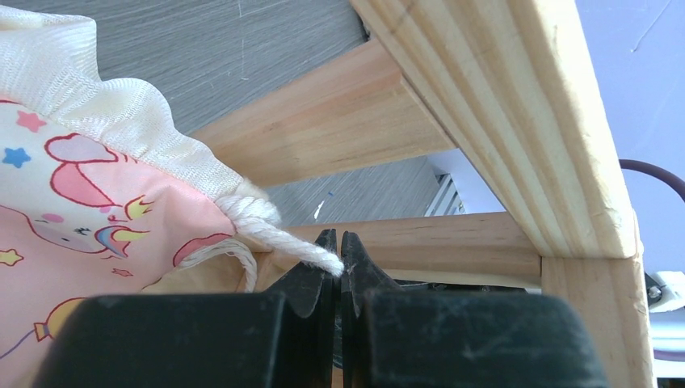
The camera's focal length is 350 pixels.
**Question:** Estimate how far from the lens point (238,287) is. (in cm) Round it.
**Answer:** 20 centimeters.

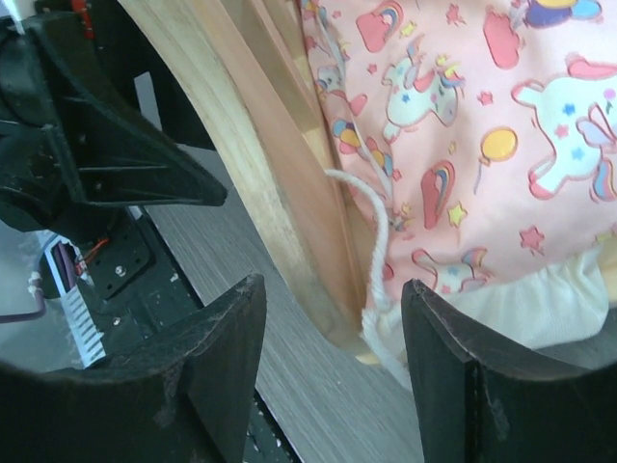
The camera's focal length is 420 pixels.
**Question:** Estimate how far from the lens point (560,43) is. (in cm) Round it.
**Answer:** 16 centimeters.

